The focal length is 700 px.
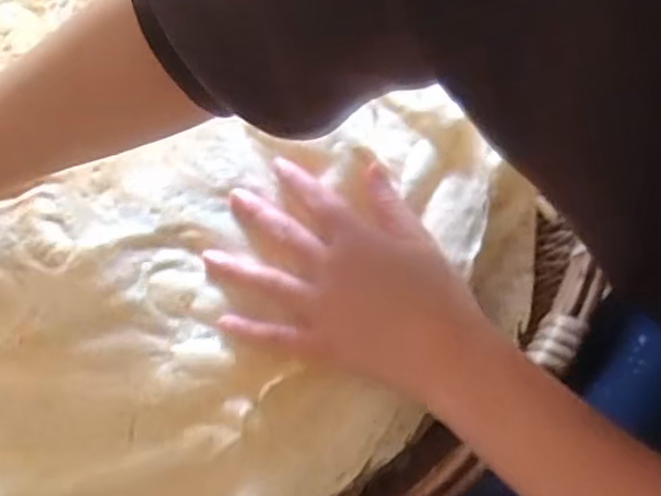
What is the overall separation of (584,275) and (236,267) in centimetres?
21.7

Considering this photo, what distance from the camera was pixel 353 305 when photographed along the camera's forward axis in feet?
1.241

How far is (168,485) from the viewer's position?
1.313ft

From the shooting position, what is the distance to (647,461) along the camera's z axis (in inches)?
12.43

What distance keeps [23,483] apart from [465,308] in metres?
0.261

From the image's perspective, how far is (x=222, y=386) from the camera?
0.411m

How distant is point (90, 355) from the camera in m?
0.409

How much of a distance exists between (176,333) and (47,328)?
0.076 metres

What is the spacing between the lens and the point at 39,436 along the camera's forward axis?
394 mm

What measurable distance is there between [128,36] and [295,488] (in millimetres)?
265

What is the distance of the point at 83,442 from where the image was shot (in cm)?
39.6

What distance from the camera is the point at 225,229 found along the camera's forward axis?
43.7 centimetres

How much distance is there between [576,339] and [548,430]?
0.408 ft

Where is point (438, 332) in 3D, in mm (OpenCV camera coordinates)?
(54, 43, 361)

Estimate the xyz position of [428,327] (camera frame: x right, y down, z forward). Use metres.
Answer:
(0.050, 0.041, 0.364)

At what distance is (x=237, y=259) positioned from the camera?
0.425m

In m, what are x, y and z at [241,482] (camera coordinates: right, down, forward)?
(-0.053, 0.136, 0.406)
